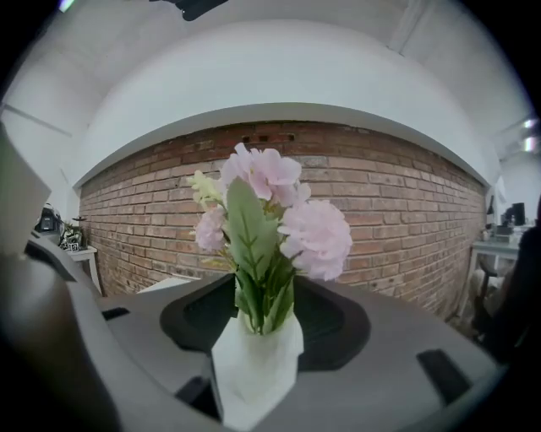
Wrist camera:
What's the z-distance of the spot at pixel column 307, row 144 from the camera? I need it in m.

0.470 meters

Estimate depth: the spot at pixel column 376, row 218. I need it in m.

0.430 meters

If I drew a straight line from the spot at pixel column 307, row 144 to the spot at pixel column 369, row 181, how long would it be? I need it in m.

0.307 meters

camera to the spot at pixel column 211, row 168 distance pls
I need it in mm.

500 millimeters

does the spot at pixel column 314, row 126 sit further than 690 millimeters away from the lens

Nope

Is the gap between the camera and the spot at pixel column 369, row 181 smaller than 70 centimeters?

Yep

